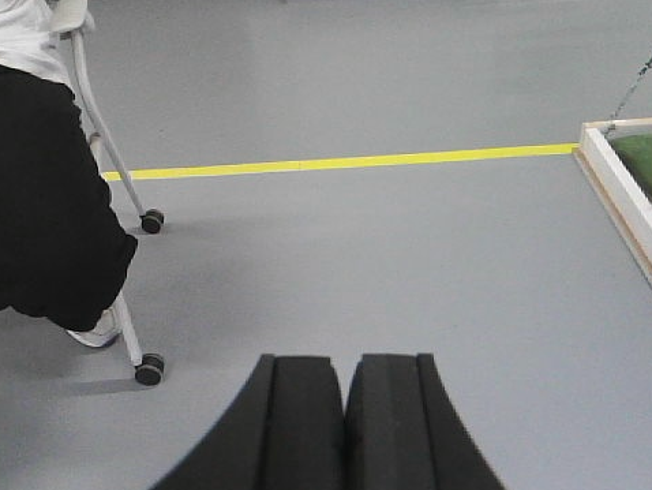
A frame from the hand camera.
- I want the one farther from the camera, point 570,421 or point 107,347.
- Point 107,347.
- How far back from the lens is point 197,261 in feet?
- 5.4 feet.
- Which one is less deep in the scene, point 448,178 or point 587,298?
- Point 587,298.
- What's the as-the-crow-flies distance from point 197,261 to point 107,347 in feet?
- 1.0 feet.
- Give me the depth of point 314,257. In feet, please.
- 5.3 feet.
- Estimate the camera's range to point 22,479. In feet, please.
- 3.9 feet.
